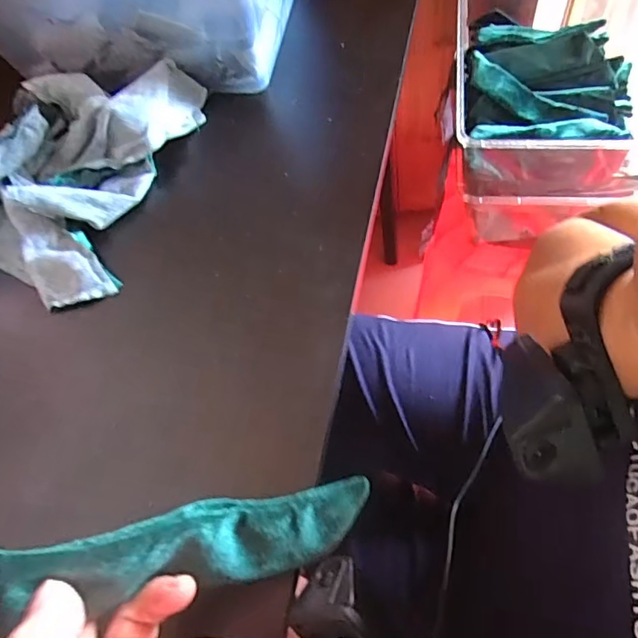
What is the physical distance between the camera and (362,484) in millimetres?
308

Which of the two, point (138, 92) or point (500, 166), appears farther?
point (500, 166)

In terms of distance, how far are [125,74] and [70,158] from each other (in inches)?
4.17

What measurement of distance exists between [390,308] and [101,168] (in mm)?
803

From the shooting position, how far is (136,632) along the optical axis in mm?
237

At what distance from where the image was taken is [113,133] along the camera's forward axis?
427 mm

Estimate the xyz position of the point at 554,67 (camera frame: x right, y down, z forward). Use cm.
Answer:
(29.6, -31.6, 56.0)

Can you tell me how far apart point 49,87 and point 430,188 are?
37.10 inches

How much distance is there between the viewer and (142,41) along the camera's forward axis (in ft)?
1.432

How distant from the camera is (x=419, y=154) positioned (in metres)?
1.085

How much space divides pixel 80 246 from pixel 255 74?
223 mm

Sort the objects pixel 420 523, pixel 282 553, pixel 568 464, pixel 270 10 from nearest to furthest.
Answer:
pixel 568 464 → pixel 282 553 → pixel 270 10 → pixel 420 523

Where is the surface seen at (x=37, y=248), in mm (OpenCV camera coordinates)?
(-211, -57, 405)

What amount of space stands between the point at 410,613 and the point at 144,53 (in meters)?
0.559

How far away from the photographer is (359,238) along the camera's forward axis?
2.194 ft

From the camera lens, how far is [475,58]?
54.9cm

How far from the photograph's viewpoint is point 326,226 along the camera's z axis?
650 mm

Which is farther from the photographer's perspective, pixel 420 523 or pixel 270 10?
pixel 420 523

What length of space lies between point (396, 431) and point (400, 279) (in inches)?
28.13

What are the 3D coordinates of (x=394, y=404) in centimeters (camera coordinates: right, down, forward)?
(7.3, 7.6, 46.7)

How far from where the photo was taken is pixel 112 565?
0.705 feet

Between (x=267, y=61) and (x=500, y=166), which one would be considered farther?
(x=500, y=166)

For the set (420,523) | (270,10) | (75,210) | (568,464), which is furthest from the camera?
(420,523)
